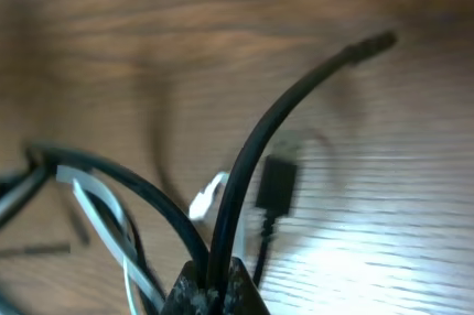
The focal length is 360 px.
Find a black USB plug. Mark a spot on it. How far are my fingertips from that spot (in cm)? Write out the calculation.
Where the fingertips would meet: pixel (204, 299), depth ~ 9.5 cm
Black USB plug: pixel (280, 170), depth ~ 19.0 cm
Ahead = object depth - fingertip depth = 19.0 - 9.5 = 9.5 cm
Right of the fingertips ~ 4.0 cm
Down from the fingertips ~ -3.4 cm
Distance = sqrt(ahead**2 + right**2 + down**2) = sqrt(9.5**2 + 4.0**2 + (-3.4)**2) = 10.9 cm
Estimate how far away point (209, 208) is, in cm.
21.8
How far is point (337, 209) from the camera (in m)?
0.178
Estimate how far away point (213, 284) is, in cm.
8.6
